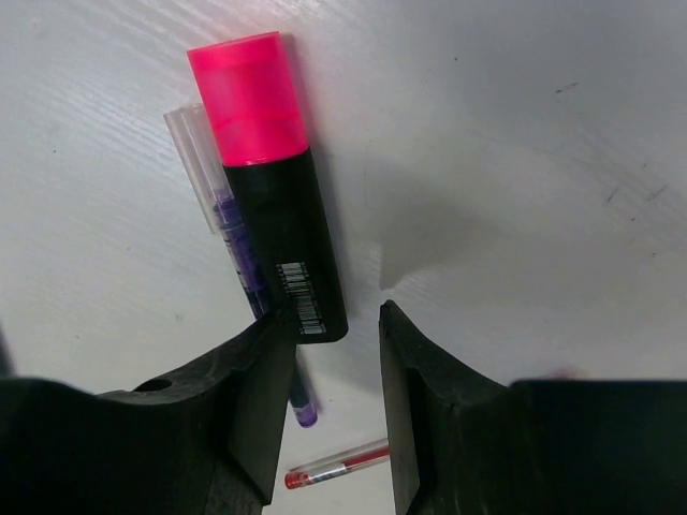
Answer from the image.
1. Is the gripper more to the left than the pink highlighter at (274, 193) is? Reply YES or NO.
NO
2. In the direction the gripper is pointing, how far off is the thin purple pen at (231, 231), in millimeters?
17 millimeters
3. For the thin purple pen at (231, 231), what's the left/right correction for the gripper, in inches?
left 1.4 inches
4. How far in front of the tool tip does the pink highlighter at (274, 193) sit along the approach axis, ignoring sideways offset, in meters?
0.013 meters
